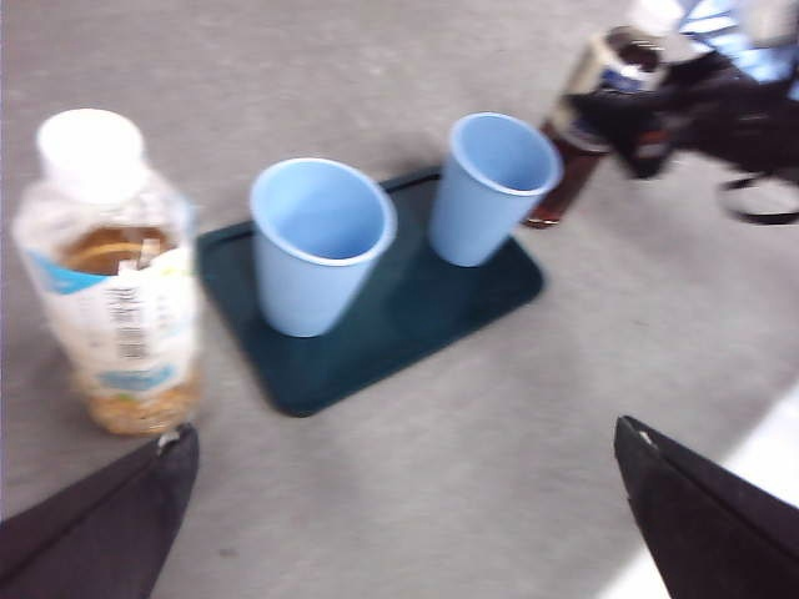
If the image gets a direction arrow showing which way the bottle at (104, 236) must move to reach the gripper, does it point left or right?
Right

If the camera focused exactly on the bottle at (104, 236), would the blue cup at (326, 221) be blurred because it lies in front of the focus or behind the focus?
Behind the focus

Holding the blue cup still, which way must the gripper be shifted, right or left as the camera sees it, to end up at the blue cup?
Left

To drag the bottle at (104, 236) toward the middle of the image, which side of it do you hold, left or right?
Right

